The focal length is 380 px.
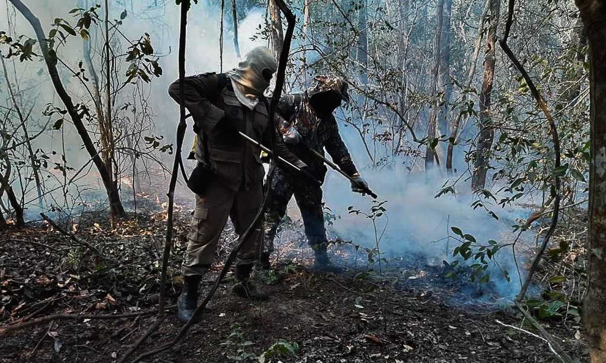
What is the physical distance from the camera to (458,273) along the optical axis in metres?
3.94

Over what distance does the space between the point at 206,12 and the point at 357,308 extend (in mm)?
10698

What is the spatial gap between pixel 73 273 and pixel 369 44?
11.1m

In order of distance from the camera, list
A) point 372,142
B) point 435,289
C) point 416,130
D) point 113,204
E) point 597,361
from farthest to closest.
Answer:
point 416,130 → point 372,142 → point 113,204 → point 435,289 → point 597,361

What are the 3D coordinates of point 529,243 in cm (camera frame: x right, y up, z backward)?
(297, -82, -505)

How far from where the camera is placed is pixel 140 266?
3605 millimetres

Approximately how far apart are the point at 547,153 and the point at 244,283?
2645 millimetres

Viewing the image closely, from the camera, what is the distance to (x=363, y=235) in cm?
541

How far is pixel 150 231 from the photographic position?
495cm

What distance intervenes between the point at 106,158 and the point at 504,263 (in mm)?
4922

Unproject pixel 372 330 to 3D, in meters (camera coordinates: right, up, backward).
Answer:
(0.51, -1.09, -2.80)

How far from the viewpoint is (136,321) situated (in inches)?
109

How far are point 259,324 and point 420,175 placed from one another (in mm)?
7637

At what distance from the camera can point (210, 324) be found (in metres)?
2.75

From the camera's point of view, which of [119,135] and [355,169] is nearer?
[355,169]

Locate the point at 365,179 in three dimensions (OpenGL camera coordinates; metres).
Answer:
(1.37, 0.04, -8.38)

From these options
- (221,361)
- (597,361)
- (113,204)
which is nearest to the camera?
(597,361)

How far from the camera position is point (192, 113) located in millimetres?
2570

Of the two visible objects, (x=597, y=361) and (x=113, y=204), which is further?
(x=113, y=204)

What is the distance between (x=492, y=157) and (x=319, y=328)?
3.30m

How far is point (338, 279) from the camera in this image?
3820 mm

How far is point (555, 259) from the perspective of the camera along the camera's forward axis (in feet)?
7.61
